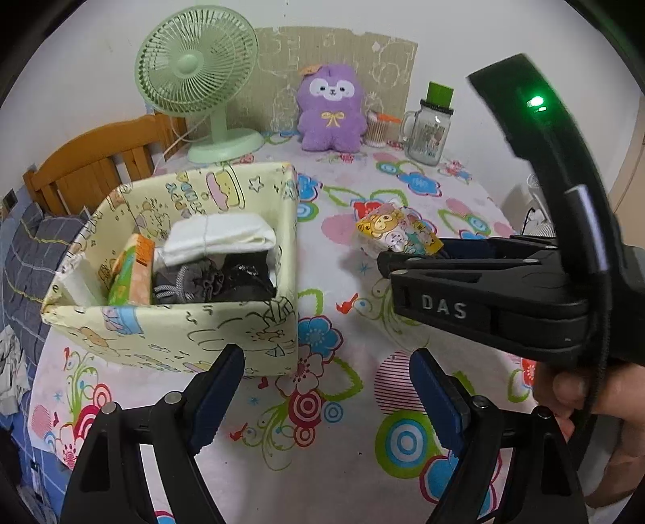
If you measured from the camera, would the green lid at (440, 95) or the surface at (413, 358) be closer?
The closer one is the surface at (413, 358).
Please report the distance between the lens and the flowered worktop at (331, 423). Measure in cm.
Roughly 16.1cm from the viewpoint.
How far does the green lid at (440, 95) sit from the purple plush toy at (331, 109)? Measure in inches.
Around 8.7in.
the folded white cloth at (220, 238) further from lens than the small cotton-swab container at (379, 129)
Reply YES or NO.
NO
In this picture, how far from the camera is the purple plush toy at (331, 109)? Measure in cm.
The depth is 39.5cm.
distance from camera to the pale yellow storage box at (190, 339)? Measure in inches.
Roughly 4.5in.
